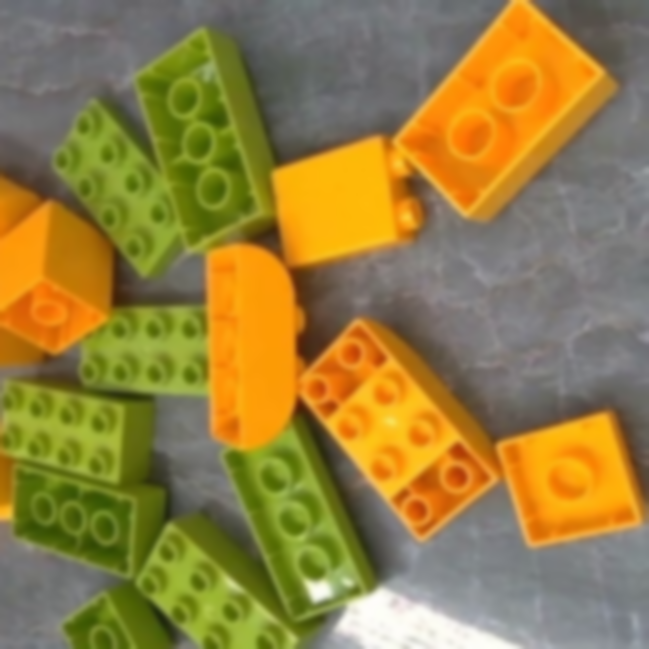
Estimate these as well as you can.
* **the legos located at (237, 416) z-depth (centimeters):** 28.2
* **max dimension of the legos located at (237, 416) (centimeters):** 6.2
